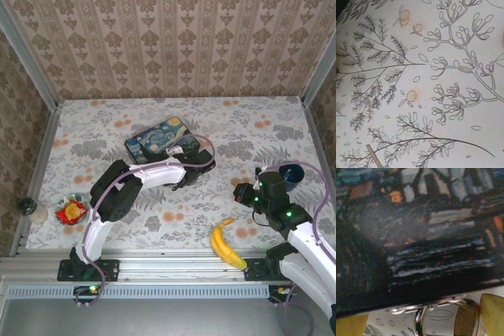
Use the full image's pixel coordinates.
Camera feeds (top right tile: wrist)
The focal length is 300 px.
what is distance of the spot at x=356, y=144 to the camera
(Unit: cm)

26.1 centimetres

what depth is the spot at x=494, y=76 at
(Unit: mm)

203 millimetres

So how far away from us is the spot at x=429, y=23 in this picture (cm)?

24.0 centimetres

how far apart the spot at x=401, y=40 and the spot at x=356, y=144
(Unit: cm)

9.8 centimetres

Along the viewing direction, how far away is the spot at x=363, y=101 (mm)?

265 millimetres

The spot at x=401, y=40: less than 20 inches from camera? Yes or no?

Yes

